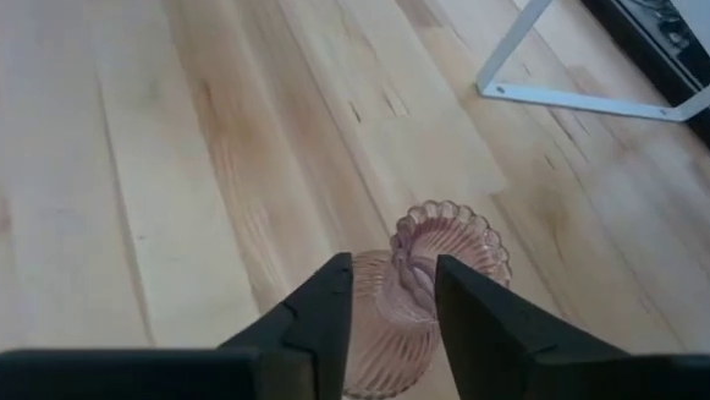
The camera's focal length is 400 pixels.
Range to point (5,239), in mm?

169 millimeters

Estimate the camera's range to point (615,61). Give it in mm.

373 millimeters

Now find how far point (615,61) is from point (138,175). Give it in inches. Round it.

16 inches

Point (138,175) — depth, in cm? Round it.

20 centimeters

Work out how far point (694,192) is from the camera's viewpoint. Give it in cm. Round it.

31 centimeters

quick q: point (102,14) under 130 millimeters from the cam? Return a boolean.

false

